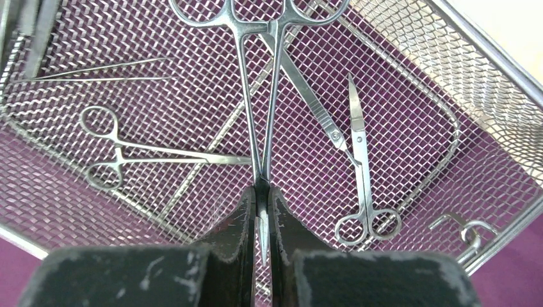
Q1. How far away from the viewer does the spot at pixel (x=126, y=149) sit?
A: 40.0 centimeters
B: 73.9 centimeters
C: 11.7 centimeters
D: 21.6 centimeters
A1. D: 21.6 centimeters

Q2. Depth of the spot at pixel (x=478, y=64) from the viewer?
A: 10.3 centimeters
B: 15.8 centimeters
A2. B: 15.8 centimeters

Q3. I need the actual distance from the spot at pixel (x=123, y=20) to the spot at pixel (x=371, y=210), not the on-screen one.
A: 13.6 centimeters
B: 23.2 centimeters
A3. B: 23.2 centimeters

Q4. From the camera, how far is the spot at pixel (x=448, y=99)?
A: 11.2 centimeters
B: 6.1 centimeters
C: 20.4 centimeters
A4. C: 20.4 centimeters

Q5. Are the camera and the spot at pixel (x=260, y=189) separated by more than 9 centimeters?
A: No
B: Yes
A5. B: Yes

